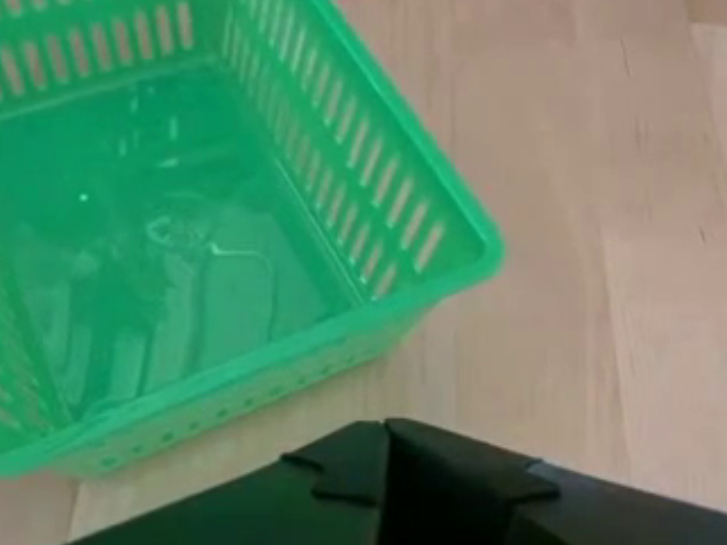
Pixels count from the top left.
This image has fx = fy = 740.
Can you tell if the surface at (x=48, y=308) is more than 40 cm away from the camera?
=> nope
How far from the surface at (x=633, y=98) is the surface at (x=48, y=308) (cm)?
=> As the crow flies, the surface at (x=48, y=308) to the surface at (x=633, y=98) is 23.1 cm.
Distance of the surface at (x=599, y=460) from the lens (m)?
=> Looking through the camera, the surface at (x=599, y=460) is about 0.211 m away.
